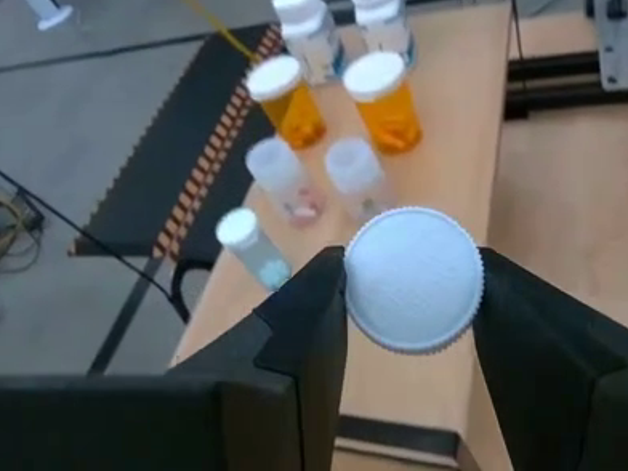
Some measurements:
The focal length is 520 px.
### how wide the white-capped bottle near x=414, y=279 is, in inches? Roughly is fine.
Approx. 1 inch.

